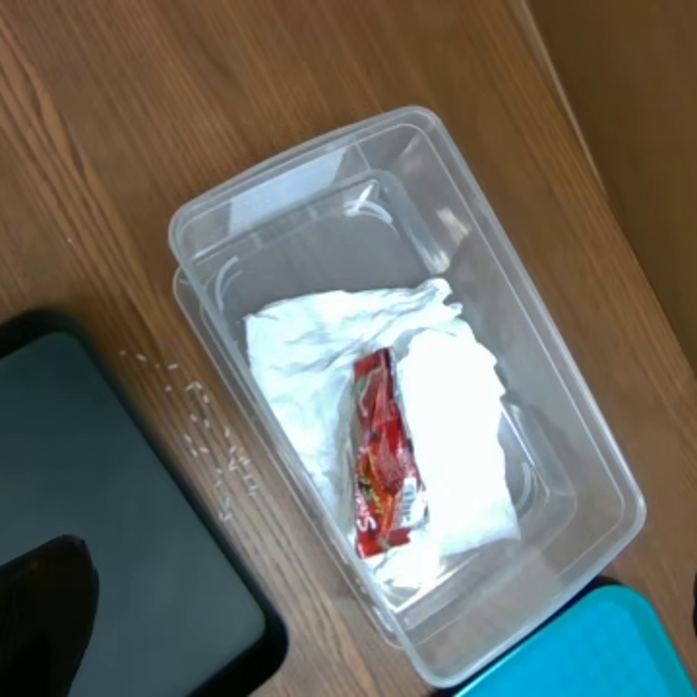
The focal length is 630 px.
Tell me how wide the red wrapper is. In centimeters, please. Tell me briefly. Answer: I'd put it at 3.7 centimeters.
Roughly how long would you say the red wrapper is? In centimeters, please. Tell me briefly. Answer: Probably 13.0 centimeters.
